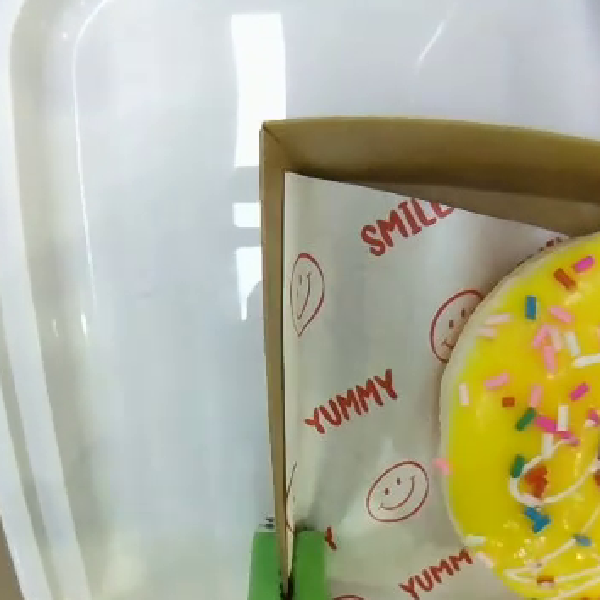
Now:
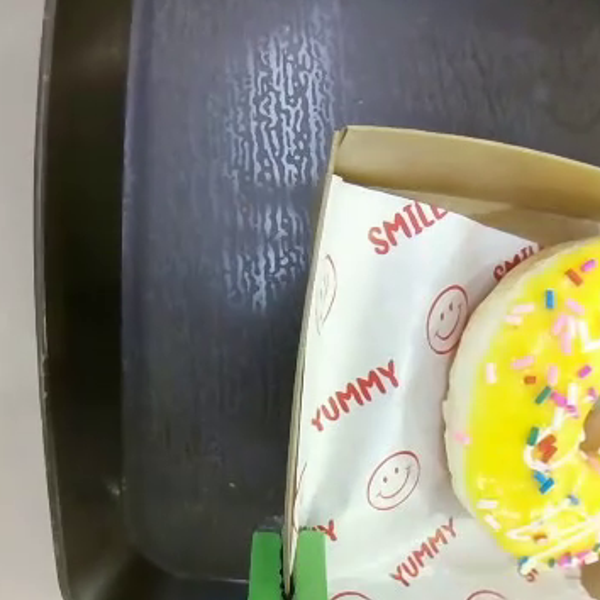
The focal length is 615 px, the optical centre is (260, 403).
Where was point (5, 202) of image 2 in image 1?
out of view
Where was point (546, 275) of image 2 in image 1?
moved
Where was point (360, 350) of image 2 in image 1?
moved
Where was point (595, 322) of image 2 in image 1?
moved
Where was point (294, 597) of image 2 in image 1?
on the gripper
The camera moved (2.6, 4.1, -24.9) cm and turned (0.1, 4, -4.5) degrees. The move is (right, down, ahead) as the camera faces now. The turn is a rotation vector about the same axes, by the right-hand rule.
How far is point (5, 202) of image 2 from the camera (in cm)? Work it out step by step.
Match in image 1: out of view, so can't triangulate
Depth by eye ~ 38.4 cm
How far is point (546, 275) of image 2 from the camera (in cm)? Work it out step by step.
Match in image 1: it moved, so can't triangulate
Depth by eye ~ 13.1 cm
